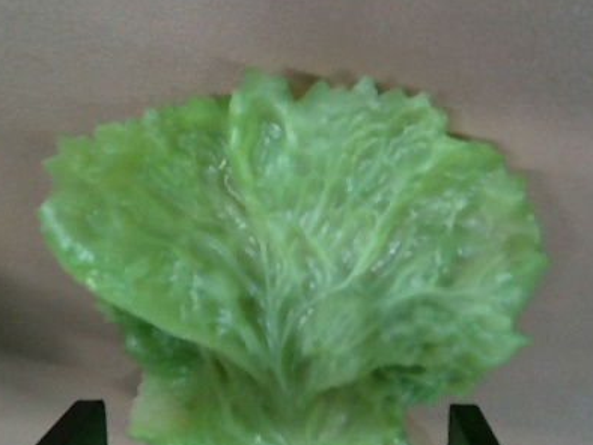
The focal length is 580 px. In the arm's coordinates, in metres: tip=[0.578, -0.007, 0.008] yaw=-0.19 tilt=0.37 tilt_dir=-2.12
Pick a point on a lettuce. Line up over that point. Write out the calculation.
Lettuce: at (312, 263)
Spot straight below the gripper: (283, 417)
Gap right in the image: about 0.010 m
Gap up in the image: about 0.055 m
Image right, in the arm's axes = (cos(yaw), sin(yaw)) = (cos(-0.19), sin(-0.19)) = (0.982, -0.189)
Image up, in the arm's axes = (-sin(yaw), cos(yaw)) = (0.189, 0.982)
Move = gap right * image right + gap up * image up = 0.010 * (0.982, -0.189) + 0.055 * (0.189, 0.982) = (0.020, 0.052) m
New position = tip + move = (0.578, -0.007) + (0.020, 0.052) = (0.598, 0.045) m
Distance to move = sqrt(0.020^2 + 0.052^2) = 0.056 m
Lined up before the move (within 0.02 m)? 0.056 >= 0.02, so no
